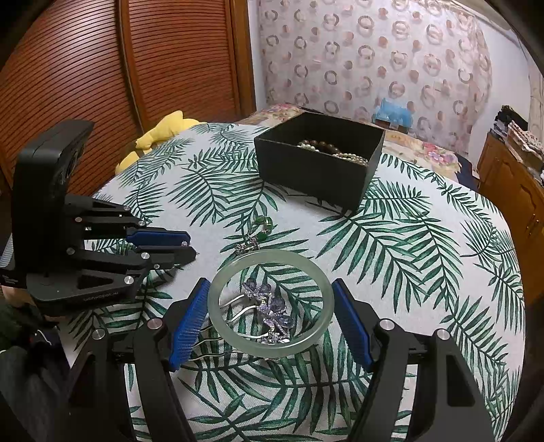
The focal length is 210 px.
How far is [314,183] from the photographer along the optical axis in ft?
0.704

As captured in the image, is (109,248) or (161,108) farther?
(161,108)

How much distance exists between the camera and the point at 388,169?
265mm

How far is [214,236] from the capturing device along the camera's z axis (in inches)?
7.90

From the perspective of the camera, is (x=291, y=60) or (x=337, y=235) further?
(x=291, y=60)

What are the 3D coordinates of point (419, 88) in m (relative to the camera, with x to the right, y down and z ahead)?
(1.322, -1.247, 1.179)

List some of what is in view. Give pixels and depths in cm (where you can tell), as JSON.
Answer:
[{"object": "patterned curtain", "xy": [374, 54]}, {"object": "black open box", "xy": [320, 160], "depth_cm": 19.0}, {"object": "wooden slatted door", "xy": [119, 68]}, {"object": "yellow soft toy", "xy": [160, 136], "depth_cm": 61.9}, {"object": "pale green jade bangle", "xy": [270, 304]}]

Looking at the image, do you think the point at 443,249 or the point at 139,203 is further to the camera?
the point at 139,203

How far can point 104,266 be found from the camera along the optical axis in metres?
0.111

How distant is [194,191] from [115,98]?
2.814ft

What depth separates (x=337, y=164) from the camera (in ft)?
0.599

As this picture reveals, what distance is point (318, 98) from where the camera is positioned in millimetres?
1790

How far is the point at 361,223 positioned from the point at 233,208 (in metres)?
0.137

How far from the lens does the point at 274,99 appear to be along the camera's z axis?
2.042 metres

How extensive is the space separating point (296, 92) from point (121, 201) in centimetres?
217.7

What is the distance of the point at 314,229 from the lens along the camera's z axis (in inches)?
7.75

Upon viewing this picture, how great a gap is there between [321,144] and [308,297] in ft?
0.777

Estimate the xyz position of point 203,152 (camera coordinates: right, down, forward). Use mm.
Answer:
(-117, -136, 337)
